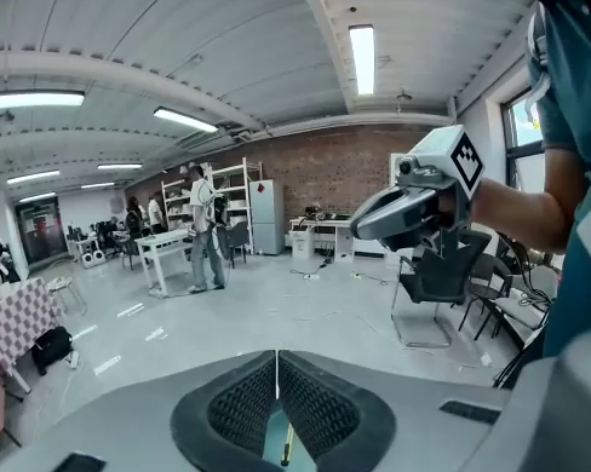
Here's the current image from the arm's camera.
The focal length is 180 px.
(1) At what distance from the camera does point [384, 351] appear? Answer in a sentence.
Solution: It's about 2.03 meters away.
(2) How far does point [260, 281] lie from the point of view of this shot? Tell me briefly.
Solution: Roughly 4.23 meters from the viewpoint.
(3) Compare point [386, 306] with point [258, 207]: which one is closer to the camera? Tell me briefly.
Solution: Closer: point [386, 306]
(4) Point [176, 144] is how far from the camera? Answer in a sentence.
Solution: Its depth is about 6.50 meters.
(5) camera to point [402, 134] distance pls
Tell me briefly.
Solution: Close to 5.17 meters.
